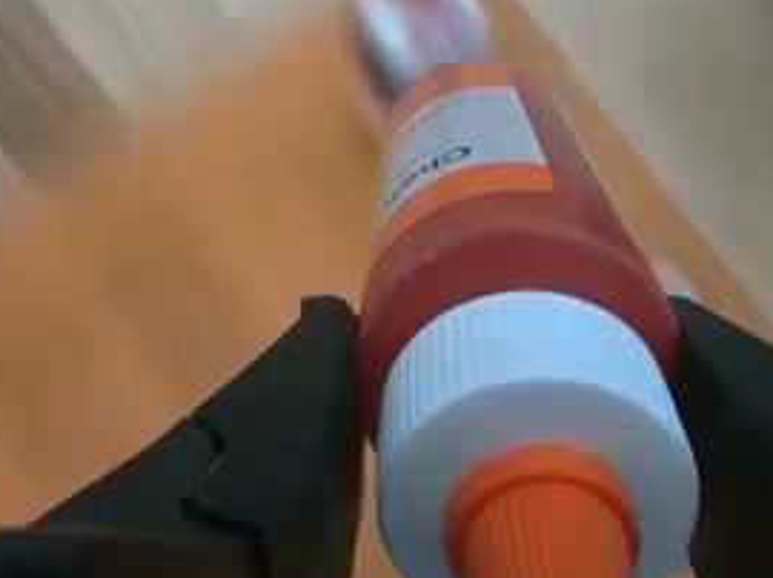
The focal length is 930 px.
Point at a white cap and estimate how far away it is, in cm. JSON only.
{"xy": [525, 370], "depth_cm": 7.6}
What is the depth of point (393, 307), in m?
0.088
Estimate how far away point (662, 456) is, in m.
0.077
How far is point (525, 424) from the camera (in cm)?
7.6
